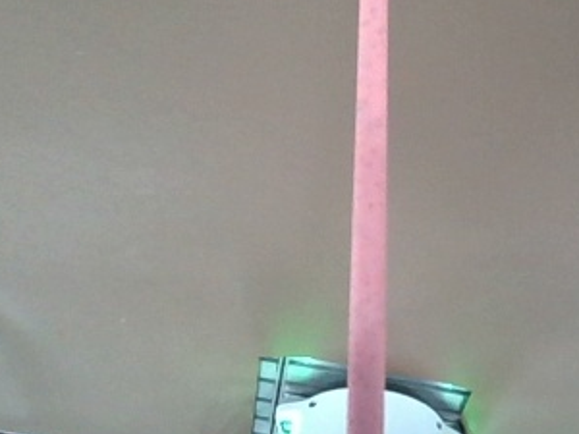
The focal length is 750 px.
range to the surface at (456, 396):
68.6 centimetres
range to the surface at (136, 33):
45.1 centimetres
range to the surface at (537, 280):
54.4 centimetres
range to the surface at (321, 41):
42.8 centimetres
range to the surface at (298, 234):
55.5 centimetres
